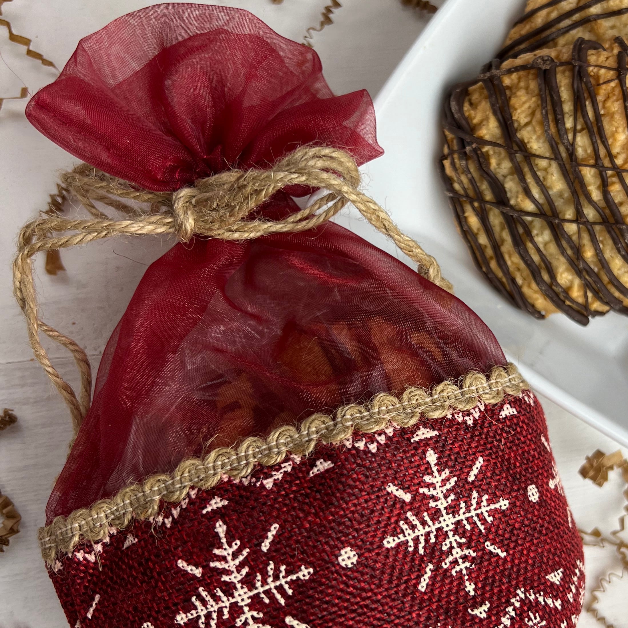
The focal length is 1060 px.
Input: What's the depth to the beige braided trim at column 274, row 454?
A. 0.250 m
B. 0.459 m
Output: A. 0.250 m
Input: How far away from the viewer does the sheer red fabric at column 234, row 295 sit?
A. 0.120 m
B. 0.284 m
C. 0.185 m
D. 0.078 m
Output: B. 0.284 m
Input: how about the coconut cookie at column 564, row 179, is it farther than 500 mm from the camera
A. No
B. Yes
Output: A. No
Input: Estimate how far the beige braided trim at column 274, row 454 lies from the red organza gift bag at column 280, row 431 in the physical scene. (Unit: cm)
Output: 0.6 cm.
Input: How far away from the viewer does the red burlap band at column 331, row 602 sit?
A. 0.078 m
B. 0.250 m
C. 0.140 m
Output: B. 0.250 m
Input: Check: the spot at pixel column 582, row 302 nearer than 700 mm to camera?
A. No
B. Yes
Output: B. Yes
